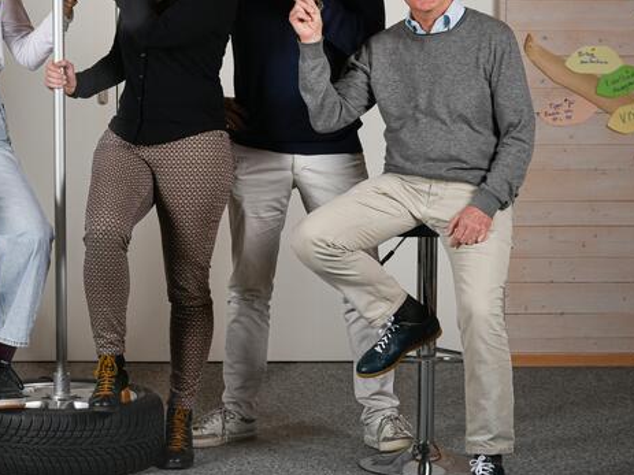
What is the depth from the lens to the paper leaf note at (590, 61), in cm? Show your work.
Edges: (564, 60), (623, 60)
Physical size across the line of sight ≈ 19.8 cm
Apparent size = 623 − 564 = 59 px
Focal length ≈ 1430 px
Depth = focal length × physical size / apparent size = 1430 × 19.8 / 59 = 479.9 cm
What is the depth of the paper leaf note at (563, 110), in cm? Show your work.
Edges: (537, 115), (597, 107)
Physical size across the line of sight ≈ 20.2 cm
Apparent size = √((597 − 537)² + (115 − 107)²) = 61 px
Depth = focal length × physical size / apparent size = 1430 × 20.2 / 61 = 473.5 cm
